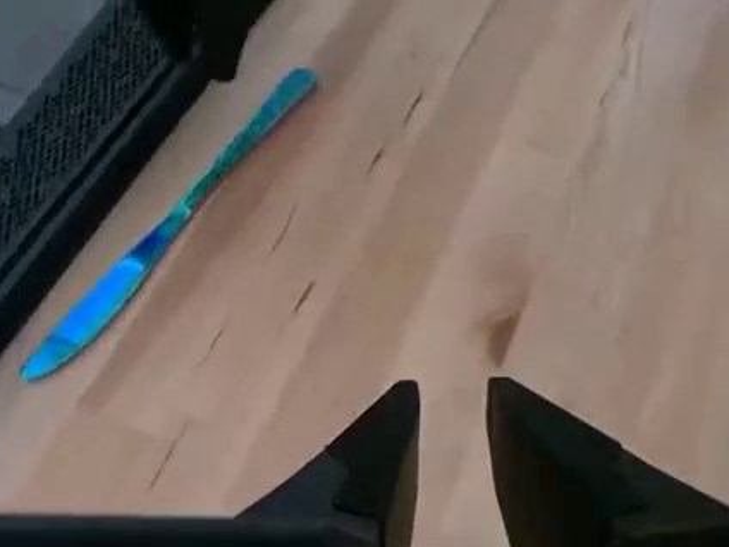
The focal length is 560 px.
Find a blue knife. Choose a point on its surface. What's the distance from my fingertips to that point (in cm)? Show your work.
Where the fingertips would meet: pixel (455, 409), depth ≈ 11.0 cm
Blue knife: pixel (91, 313), depth ≈ 27.8 cm
Ahead = object depth - fingertip depth = 27.8 - 11.0 = 16.8 cm
Right of the fingertips ≈ -16.6 cm
Down from the fingertips ≈ -1.8 cm
Straight-line distance = √(ahead² + right² + down²) = √(16.8² + (-16.6)² + (-1.8)²) = 23.7 cm
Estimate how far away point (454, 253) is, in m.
0.278
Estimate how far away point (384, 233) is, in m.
0.287
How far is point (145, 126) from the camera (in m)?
0.315
